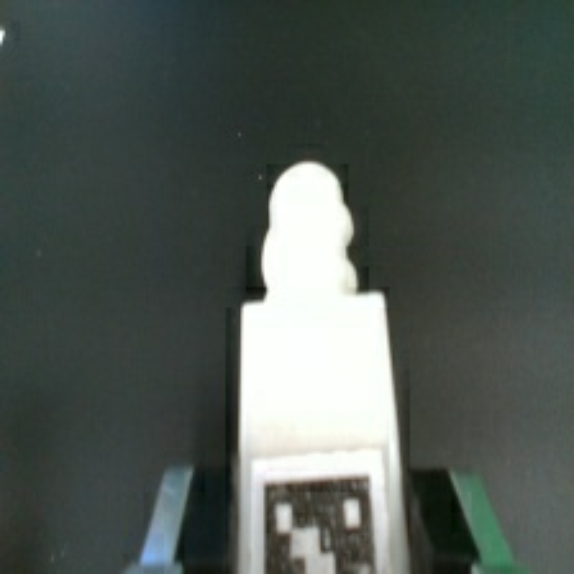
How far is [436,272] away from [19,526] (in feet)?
0.401

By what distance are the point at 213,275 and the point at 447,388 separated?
71mm

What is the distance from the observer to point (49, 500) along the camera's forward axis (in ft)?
0.349

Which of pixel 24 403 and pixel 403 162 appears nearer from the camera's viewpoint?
pixel 24 403

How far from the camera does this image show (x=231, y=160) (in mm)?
138

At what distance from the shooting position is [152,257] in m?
0.128

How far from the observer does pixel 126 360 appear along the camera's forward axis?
0.385ft

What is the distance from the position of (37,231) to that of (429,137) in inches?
5.16

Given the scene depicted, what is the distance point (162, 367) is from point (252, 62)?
0.073 m

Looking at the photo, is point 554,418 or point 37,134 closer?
point 554,418

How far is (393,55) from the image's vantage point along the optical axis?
151 mm

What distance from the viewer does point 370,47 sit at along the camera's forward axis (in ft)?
0.500

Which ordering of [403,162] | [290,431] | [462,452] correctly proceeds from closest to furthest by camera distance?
1. [290,431]
2. [462,452]
3. [403,162]

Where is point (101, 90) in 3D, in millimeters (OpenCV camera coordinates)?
(-70, -39, 149)

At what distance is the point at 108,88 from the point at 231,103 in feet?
0.151

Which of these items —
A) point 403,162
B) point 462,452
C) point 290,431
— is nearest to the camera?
point 290,431

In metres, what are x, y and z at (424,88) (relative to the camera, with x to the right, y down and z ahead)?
(0.048, -0.039, 0.146)

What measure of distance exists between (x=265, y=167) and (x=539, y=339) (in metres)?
0.088

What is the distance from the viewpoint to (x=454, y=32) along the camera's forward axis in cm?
15.4

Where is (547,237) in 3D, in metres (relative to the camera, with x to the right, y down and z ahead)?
(0.080, -0.008, 0.127)

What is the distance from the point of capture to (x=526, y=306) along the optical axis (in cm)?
12.0

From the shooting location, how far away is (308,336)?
81 mm

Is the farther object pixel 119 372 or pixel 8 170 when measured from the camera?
pixel 8 170
